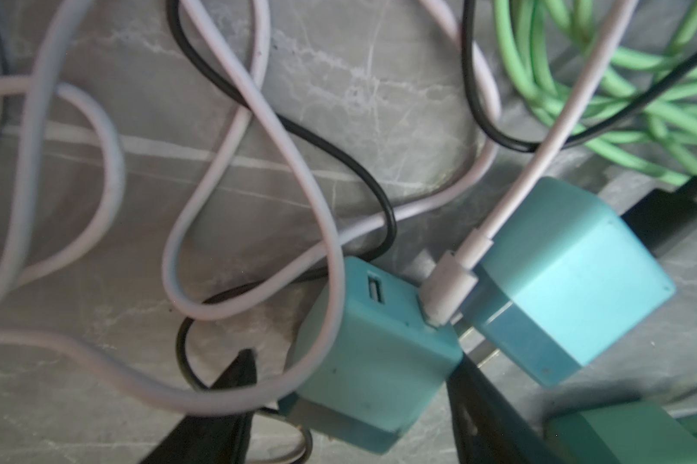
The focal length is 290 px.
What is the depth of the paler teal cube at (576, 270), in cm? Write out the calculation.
Physical size ≈ 4.4 cm
Opposite edges: (504, 352), (622, 220)
Size in pixels = √((622 − 504)² + (352 − 220)²) = 177 px
Distance = focal length × physical size / size in pixels = 290 × 4.4 / 177 = 7.2 cm
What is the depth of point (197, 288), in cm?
10.1
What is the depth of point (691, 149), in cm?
9.2
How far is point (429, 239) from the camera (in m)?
0.099
